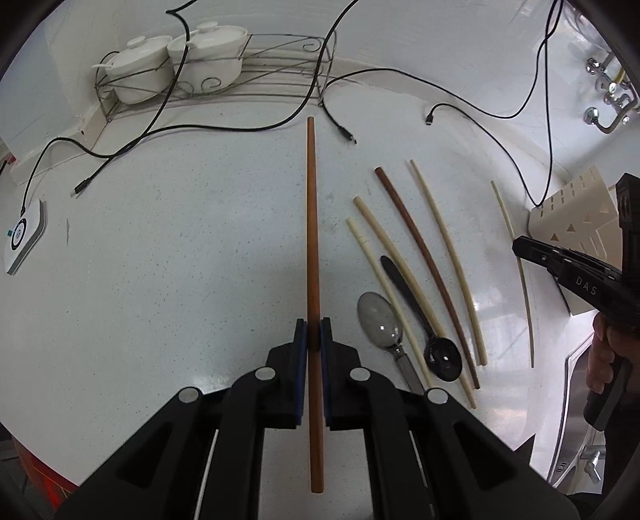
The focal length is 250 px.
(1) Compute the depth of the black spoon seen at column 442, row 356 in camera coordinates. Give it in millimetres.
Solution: About 185 millimetres
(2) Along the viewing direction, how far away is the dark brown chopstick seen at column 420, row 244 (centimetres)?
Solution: About 22.8 centimetres
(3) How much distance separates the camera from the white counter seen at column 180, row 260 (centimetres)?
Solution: About 18.3 centimetres
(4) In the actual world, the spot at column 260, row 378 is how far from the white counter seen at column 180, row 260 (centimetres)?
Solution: About 14.9 centimetres
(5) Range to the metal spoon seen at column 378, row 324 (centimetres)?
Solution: About 19.5 centimetres
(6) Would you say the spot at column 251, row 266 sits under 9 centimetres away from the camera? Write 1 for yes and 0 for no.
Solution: 0
